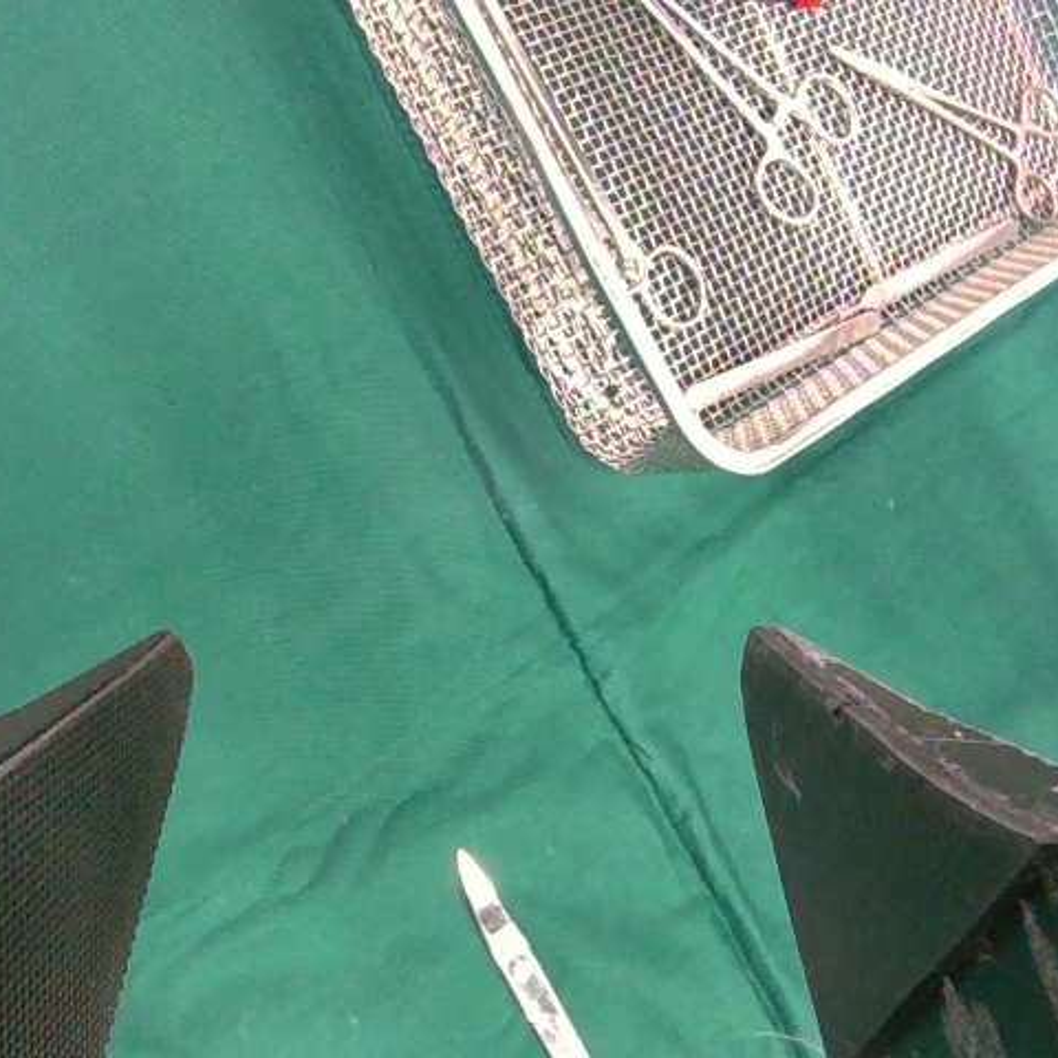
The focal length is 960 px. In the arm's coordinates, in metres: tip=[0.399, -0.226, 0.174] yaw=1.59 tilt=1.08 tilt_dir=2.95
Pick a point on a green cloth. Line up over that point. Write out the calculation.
Green cloth: pixel (25, 373)
Where the gripper would land: (280, 672)
Error right in the picture: about -0.076 m
Error up in the picture: about 0.081 m
Picture right, in the arm's axes = (cos(yaw), sin(yaw)) = (cos(1.59), sin(1.59)) = (-0.019, 1.000)
Picture up, in the arm's axes = (-sin(yaw), cos(yaw)) = (-1.000, -0.019)
Move = error right * picture right + error up * picture up = -0.076 * (-0.019, 1.000) + 0.081 * (-1.000, -0.019) = (-0.080, -0.078) m
Goal = tip + move = (0.399, -0.226) + (-0.080, -0.078) = (0.319, -0.304) m
Distance to move = sqrt((-0.080)^2 + (-0.078)^2) = 0.112 m
Lined up before the move (within 0.02 m)? 0.112 >= 0.02, so no
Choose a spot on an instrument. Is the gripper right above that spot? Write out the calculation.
Instrument: pixel (510, 953)
Where the gripper would land: (280, 672)
Error right in the picture: about 0.079 m
Error up in the picture: about -0.090 m
Picture right, in the arm's axes = (cos(yaw), sin(yaw)) = (cos(1.59), sin(1.59)) = (-0.019, 1.000)
Picture up, in the arm's axes = (-sin(yaw), cos(yaw)) = (-1.000, -0.019)
Move = error right * picture right + error up * picture up = 0.079 * (-0.019, 1.000) + (-0.090) * (-1.000, -0.019) = (0.088, 0.081) m
Goal = tip + move = (0.399, -0.226) + (0.088, 0.081) = (0.487, -0.145) m
Distance to move = sqrt(0.088^2 + 0.081^2) = 0.120 m
Lined up (within 0.02 m)? 0.120 >= 0.02, so no
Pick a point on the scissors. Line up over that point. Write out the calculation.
Scissors: pixel (1037, 197)
Where the gripper would land: (280, 672)
Error right in the picture: about 0.342 m
Error up in the picture: about 0.223 m
Picture right, in the arm's axes = (cos(yaw), sin(yaw)) = (cos(1.59), sin(1.59)) = (-0.019, 1.000)
Picture up, in the arm's axes = (-sin(yaw), cos(yaw)) = (-1.000, -0.019)
Move = error right * picture right + error up * picture up = 0.342 * (-0.019, 1.000) + 0.223 * (-1.000, -0.019) = (-0.229, 0.338) m
Goal = tip + move = (0.399, -0.226) + (-0.229, 0.338) = (0.170, 0.112) m
Distance to move = sqrt((-0.229)^2 + 0.338^2) = 0.408 m
Lined up before the move (within 0.02 m)? 0.408 >= 0.02, so no
